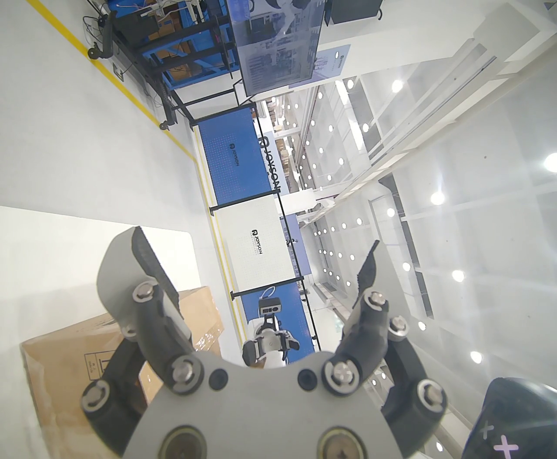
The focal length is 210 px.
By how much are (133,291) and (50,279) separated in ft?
1.213

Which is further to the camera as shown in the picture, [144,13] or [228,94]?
[228,94]

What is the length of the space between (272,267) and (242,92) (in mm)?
2475

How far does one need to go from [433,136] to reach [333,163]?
2.841 m

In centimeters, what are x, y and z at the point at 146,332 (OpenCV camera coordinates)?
(-4.1, 3.4, 6.9)

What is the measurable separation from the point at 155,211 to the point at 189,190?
0.961 meters

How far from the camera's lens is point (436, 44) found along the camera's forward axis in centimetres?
236.8

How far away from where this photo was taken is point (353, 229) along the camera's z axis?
6.580 meters

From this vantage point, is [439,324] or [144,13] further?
[439,324]

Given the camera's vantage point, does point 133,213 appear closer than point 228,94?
Yes

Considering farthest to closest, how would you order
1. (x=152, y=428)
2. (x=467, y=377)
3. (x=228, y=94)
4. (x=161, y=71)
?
(x=467, y=377) → (x=228, y=94) → (x=161, y=71) → (x=152, y=428)

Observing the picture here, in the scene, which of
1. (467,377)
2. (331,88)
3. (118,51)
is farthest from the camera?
(331,88)

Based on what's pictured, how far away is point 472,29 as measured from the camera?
6.998ft

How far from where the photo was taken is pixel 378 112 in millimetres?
4510

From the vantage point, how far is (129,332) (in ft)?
0.251

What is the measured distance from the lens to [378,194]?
17.708 ft

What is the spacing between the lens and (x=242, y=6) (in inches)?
56.36

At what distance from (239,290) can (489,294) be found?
4.363 meters

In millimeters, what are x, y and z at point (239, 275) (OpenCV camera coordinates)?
(-407, 659, 3239)

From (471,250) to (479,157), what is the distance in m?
1.632

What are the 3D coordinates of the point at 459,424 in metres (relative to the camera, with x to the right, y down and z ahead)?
(4.012, 3.971, 3.764)

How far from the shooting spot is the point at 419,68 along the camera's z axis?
3.467 m

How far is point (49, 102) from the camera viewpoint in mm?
1011
